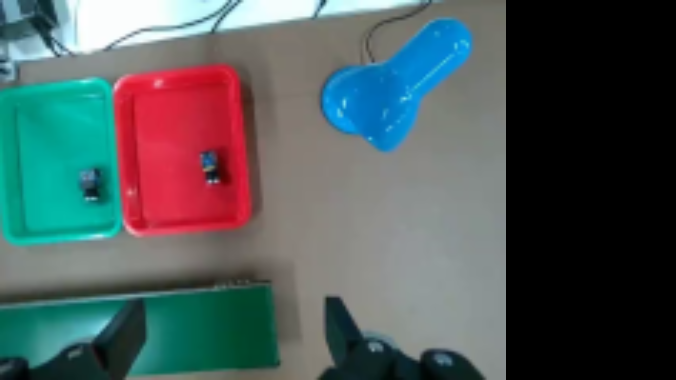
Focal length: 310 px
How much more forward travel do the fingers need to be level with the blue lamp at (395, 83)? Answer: 0.182 metres
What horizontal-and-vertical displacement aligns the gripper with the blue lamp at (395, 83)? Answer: right 0.156 metres, then up 0.147 metres
